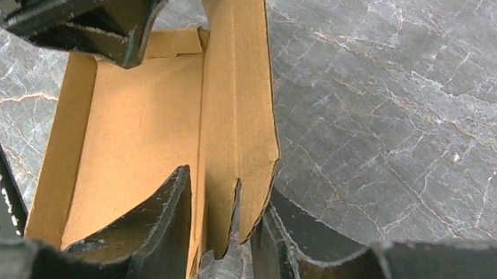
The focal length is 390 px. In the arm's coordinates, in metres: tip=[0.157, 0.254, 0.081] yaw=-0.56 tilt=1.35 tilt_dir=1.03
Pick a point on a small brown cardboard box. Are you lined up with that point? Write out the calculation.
Small brown cardboard box: at (175, 112)
Spot straight below the gripper: (233, 219)
Error right in the image ≈ -0.036 m
Error up in the image ≈ 0.069 m
Image right, in the arm's axes = (cos(yaw), sin(yaw)) = (cos(-0.56), sin(-0.56)) = (0.847, -0.531)
Image up, in the arm's axes = (-sin(yaw), cos(yaw)) = (0.531, 0.847)
Move = error right · image right + error up · image up = -0.036 · (0.847, -0.531) + 0.069 · (0.531, 0.847) = (0.006, 0.078) m
Goal = tip + move = (0.157, 0.254) + (0.006, 0.078) = (0.163, 0.332) m
Distance to move = √(0.006² + 0.078²) = 0.078 m
Lined up (within 0.02 m)? 0.078 ≥ 0.02, so no
